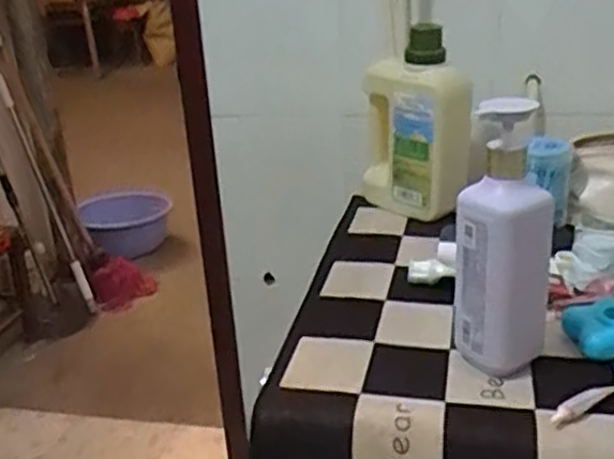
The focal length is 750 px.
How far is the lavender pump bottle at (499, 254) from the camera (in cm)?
70.6
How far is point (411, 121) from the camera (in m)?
1.061
